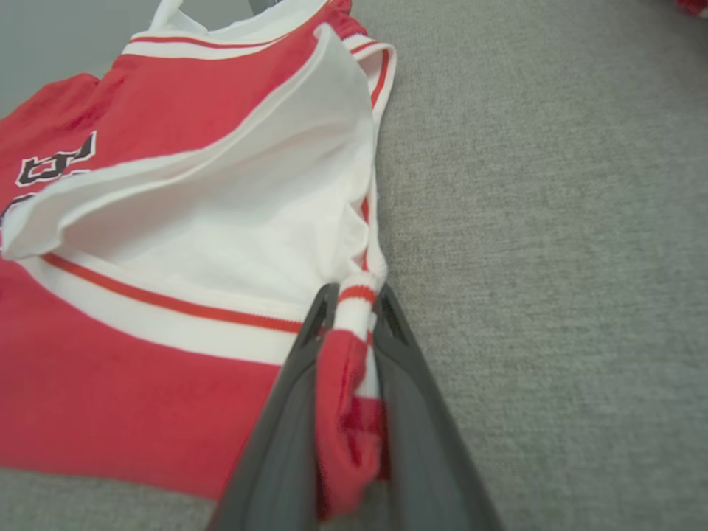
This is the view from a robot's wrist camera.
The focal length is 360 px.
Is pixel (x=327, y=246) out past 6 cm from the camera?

yes

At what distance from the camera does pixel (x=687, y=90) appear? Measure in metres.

~0.13 m

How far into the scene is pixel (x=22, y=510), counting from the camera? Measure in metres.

~0.10 m

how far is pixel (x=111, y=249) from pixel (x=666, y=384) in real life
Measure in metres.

~0.16 m

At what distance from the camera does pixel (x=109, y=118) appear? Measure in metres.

~0.19 m

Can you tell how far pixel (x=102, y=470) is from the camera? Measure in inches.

~4 in

